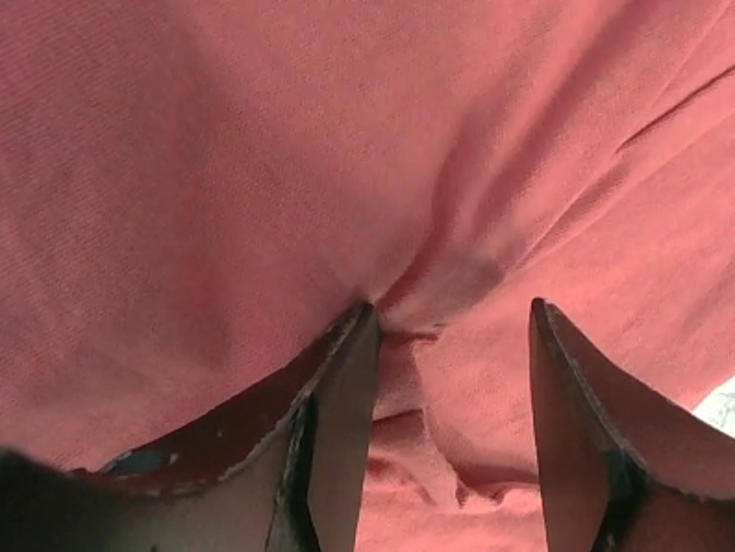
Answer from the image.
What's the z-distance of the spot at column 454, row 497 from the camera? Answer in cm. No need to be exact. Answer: 18
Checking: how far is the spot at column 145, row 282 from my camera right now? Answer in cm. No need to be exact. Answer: 14
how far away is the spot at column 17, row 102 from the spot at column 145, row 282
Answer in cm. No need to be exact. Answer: 4
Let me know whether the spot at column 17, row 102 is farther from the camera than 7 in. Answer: no
